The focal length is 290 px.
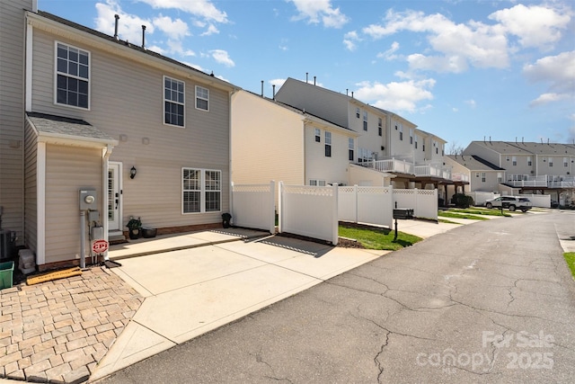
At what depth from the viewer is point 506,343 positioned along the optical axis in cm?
358

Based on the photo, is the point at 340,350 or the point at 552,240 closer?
the point at 340,350

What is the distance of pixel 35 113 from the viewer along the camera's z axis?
7695mm

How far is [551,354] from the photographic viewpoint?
3359 mm

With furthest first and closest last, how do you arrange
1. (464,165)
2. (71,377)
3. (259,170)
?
(464,165)
(259,170)
(71,377)

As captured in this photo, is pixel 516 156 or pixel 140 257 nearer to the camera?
pixel 140 257

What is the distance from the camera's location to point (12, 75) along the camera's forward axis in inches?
308

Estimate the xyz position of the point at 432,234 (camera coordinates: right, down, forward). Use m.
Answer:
(6.31, 1.84, 12.66)

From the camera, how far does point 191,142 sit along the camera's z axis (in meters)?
11.5

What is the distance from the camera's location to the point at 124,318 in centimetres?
416

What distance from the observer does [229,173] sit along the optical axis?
12.8 meters

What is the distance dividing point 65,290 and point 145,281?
128cm

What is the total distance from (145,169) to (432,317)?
949 cm

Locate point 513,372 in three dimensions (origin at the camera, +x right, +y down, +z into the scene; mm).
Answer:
(2349, 1878, 3025)

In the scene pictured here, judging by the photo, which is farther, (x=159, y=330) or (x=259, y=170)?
(x=259, y=170)

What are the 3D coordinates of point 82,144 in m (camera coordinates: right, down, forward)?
(-4.61, -1.07, 6.54)

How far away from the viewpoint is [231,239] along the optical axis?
387 inches

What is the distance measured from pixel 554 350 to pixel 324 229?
6.64 m

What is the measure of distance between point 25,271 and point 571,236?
1931 centimetres

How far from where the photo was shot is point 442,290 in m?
5.56

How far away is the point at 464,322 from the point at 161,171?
988 centimetres

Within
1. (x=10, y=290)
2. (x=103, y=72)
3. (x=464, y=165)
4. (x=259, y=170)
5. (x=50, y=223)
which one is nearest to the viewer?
(x=10, y=290)

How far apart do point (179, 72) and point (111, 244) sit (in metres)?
6.55
